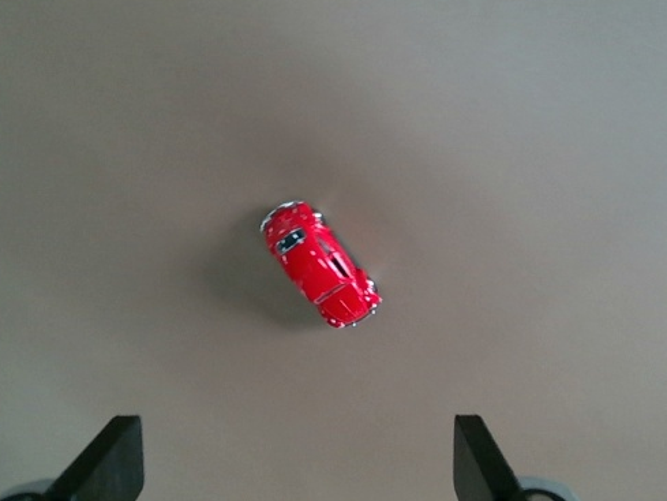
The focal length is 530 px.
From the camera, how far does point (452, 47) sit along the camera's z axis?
1.147 feet

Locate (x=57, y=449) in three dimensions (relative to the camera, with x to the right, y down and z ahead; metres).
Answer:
(-0.270, 0.195, 0.523)

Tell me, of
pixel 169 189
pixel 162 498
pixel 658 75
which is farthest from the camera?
pixel 162 498

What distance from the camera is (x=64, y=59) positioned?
38.2 centimetres

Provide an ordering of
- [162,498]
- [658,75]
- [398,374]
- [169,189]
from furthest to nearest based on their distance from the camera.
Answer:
1. [162,498]
2. [398,374]
3. [169,189]
4. [658,75]

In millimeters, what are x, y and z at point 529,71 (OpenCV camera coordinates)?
(132, -120, 350)

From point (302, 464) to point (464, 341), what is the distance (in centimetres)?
19.4

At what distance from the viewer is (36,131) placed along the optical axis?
40.5cm

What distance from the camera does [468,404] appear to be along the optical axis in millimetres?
451

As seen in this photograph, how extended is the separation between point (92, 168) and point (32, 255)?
0.335 feet

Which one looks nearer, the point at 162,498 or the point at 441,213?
the point at 441,213

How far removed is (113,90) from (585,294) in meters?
0.387

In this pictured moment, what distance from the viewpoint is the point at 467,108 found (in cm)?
36.3

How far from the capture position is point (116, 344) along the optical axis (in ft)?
1.541

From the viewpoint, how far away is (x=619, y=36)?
0.335 meters

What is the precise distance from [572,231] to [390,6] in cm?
20.7

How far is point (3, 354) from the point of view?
19.19 inches

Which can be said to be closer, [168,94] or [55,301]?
[168,94]

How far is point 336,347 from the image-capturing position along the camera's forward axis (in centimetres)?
44.5

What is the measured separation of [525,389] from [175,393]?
304 millimetres

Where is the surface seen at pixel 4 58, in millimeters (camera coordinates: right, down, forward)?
(-247, -144, 386)

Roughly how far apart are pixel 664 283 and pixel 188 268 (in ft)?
1.207

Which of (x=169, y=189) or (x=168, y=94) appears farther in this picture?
(x=169, y=189)
